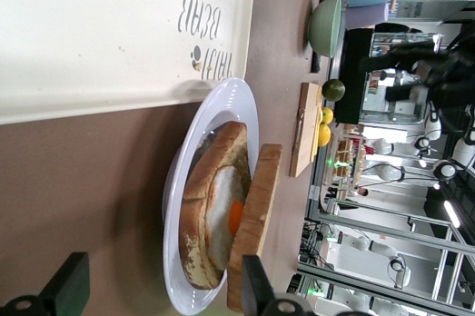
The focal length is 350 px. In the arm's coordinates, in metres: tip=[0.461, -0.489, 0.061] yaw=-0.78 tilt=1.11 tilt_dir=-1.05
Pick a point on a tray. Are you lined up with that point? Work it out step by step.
Tray: pixel (24, 24)
Where the gripper would land if lowered straight down: (58, 244)
Offset right in the image: about -0.001 m
Offset up in the image: about 0.115 m
Image right, in the arm's axes = (cos(yaw), sin(yaw)) = (cos(-0.78), sin(-0.78)) = (0.711, -0.703)
Image up, in the arm's axes = (-sin(yaw), cos(yaw)) = (0.703, 0.711)
Move = offset right * image right + offset up * image up = -0.001 * (0.711, -0.703) + 0.115 * (0.703, 0.711) = (0.080, 0.082) m
Goal = tip + move = (0.461, -0.489) + (0.080, 0.082) = (0.541, -0.407) m
Length of the move = sqrt(0.080^2 + 0.082^2) = 0.115 m
Lined up (within 0.02 m)? 0.115 >= 0.02, so no
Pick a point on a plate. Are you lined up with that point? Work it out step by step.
Plate: pixel (230, 103)
Where the gripper would land if lowered straight down: (58, 244)
Offset right in the image: about 0.188 m
Offset up in the image: about 0.045 m
Image right, in the arm's axes = (cos(yaw), sin(yaw)) = (cos(-0.78), sin(-0.78)) = (0.711, -0.703)
Image up, in the arm's axes = (-sin(yaw), cos(yaw)) = (0.703, 0.711)
Move = offset right * image right + offset up * image up = 0.188 * (0.711, -0.703) + 0.045 * (0.703, 0.711) = (0.165, -0.100) m
Goal = tip + move = (0.461, -0.489) + (0.165, -0.100) = (0.626, -0.589) m
Length of the move = sqrt(0.165^2 + (-0.100)^2) = 0.193 m
Lined up (within 0.02 m)? 0.193 >= 0.02, so no
